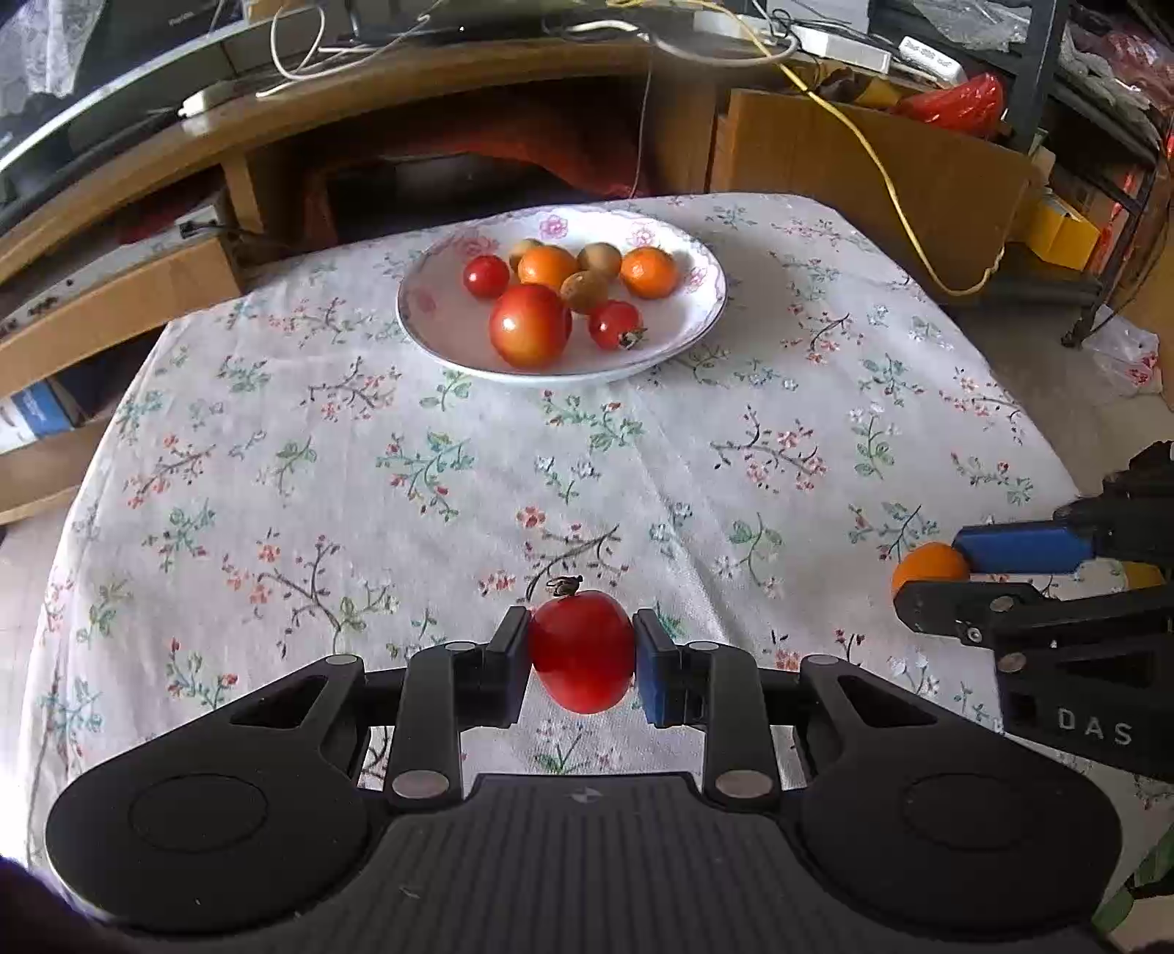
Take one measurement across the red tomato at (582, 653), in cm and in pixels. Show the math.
True size ~ 3.4 cm
Endpoints: (582, 591), (582, 714)
Size in pixels = 714 - 591 = 123 px
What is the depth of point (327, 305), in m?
0.340
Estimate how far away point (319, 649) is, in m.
0.196
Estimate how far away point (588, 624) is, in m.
0.141
